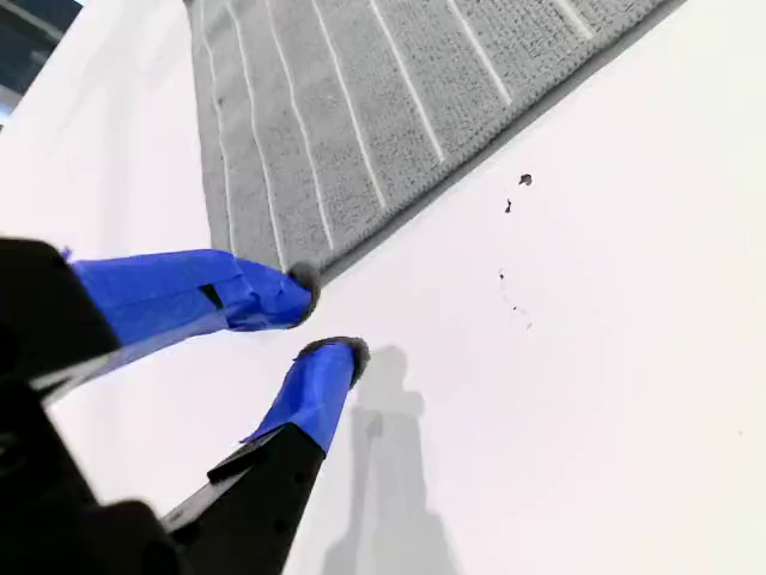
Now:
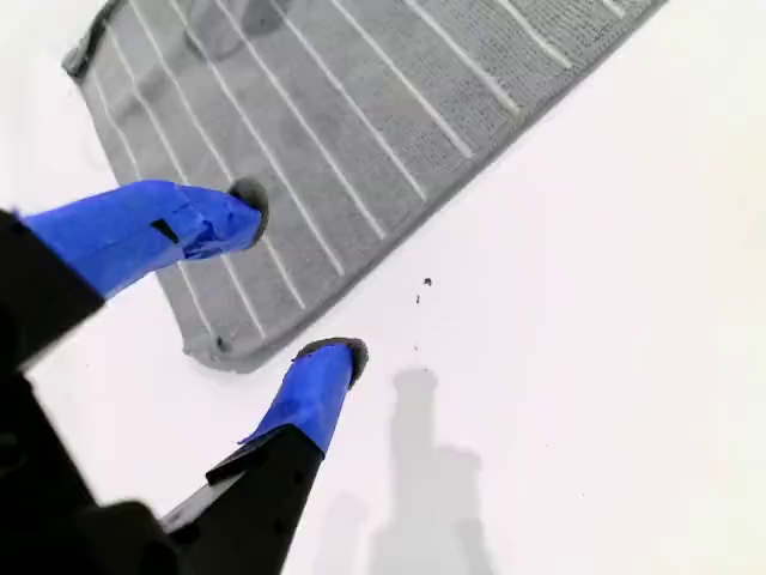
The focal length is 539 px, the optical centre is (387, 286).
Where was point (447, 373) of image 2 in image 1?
[546, 330]
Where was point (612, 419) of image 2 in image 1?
out of view
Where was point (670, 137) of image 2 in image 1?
out of view
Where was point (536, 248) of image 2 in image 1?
[700, 121]
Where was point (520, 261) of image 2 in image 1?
[671, 146]
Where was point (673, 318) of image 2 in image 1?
out of view
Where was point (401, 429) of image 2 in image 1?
[471, 419]
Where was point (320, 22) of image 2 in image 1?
out of view
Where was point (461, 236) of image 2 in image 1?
[570, 127]
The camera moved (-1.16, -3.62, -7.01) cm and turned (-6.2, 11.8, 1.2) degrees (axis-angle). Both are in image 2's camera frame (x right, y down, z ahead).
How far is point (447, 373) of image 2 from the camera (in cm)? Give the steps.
In image 1: (546, 330)
Lens distortion: small
Corrected for the turn = (546, 330) rotated by (6.2, -11.8, -1.2) degrees = (431, 269)
Disparity in y = 269 − 373 = -104 px
Pixels from centre = 269 − 286 = -17 px
Depth = (focal length × move down − pixels from centre × move ahead) ÷ disparity = (539 × (-3.62) − (-17) × (-7.01)) ÷ (-104) = (-1951.18 − 119.17) ÷ (-104) = -2070.35 ÷ (-104) = 19.9 cm
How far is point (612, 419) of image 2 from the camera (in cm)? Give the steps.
In image 1: out of view, so can't triangulate
Depth by eye ≈ 17.2 cm
